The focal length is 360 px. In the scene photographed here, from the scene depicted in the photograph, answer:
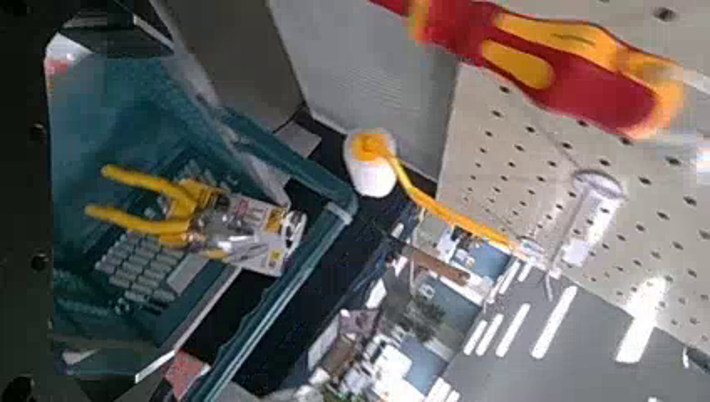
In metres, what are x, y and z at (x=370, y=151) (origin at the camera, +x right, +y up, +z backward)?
(0.011, 0.042, -0.286)

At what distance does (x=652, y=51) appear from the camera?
187 millimetres

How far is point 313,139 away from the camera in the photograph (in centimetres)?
69.3

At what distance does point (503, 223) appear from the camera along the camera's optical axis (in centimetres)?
45.1

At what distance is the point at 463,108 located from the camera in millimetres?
314

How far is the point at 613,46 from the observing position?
120mm

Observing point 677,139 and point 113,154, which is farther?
point 113,154

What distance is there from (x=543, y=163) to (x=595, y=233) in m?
0.101

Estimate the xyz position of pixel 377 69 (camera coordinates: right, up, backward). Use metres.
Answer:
(0.022, 0.147, -0.392)

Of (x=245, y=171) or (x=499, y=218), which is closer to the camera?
(x=245, y=171)

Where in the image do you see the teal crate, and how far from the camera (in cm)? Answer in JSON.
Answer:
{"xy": [118, 126], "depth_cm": 35.3}

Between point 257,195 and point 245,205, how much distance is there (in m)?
0.031

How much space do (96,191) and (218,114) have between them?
0.692 ft

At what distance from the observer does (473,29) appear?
137 millimetres

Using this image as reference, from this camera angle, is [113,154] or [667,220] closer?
[667,220]

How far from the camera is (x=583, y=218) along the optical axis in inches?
13.33

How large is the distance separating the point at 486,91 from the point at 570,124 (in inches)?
2.55

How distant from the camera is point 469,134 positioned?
34.0 centimetres
